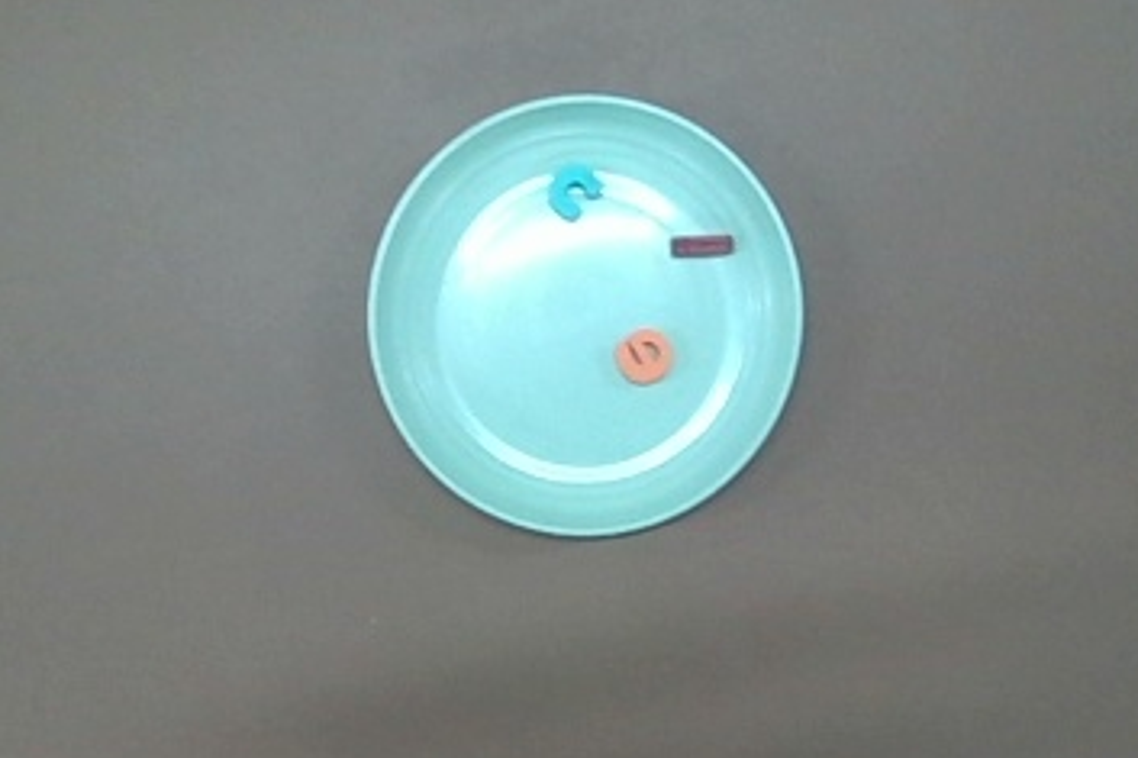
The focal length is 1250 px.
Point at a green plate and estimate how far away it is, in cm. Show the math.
Pixel: (527, 262)
Opposite edges: (585, 98), (585, 533)
Apparent span = 533 - 98 = 435 px
Real span ≈ 19.6 cm
Depth = focal length * real span / apparent span = 1250 * 19.6 / 435 = 56.3 cm
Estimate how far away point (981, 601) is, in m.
0.608
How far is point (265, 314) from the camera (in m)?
0.594
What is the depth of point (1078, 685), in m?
0.613
